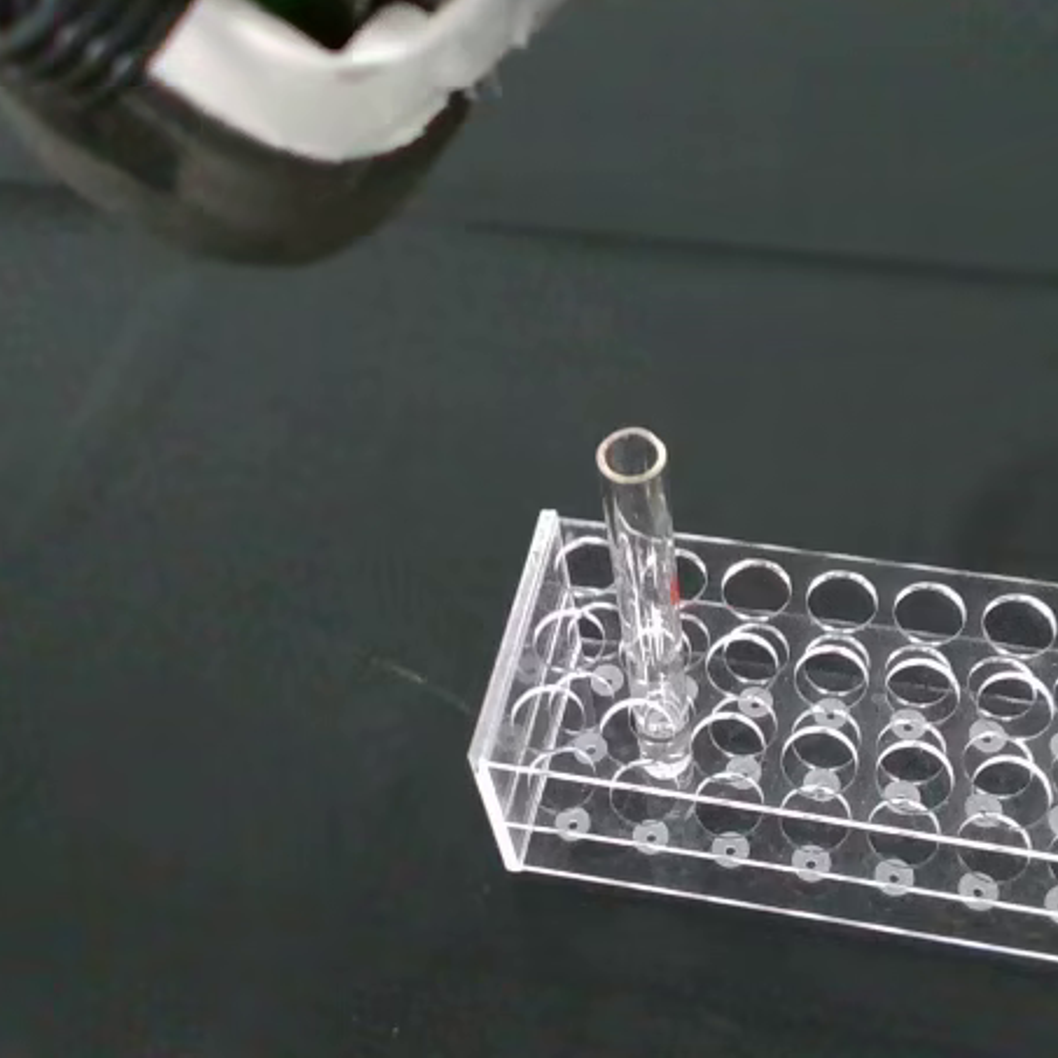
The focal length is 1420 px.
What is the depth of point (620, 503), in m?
0.33
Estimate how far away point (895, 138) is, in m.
0.60
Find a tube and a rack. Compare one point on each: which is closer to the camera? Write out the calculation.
Tube: pixel (648, 592), depth ≈ 35.5 cm
Rack: pixel (956, 778), depth ≈ 39.5 cm
Comparison: 35.5 < 39.5
Closer: tube
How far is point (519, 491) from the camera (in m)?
0.50
